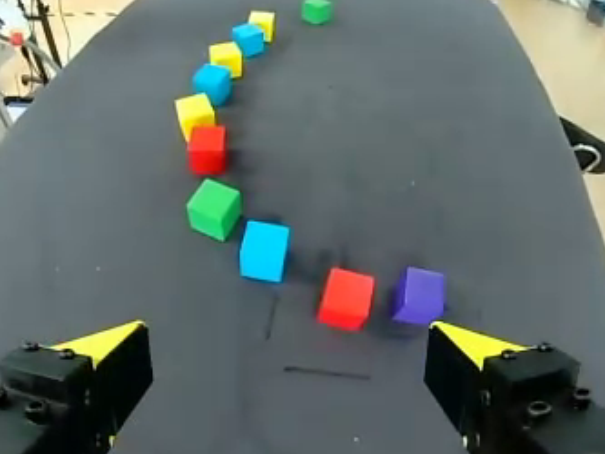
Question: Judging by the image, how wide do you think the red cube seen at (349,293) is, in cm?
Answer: 3.0

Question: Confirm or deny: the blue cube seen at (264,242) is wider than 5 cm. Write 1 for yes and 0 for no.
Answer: 0

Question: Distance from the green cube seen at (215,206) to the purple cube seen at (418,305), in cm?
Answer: 15.8

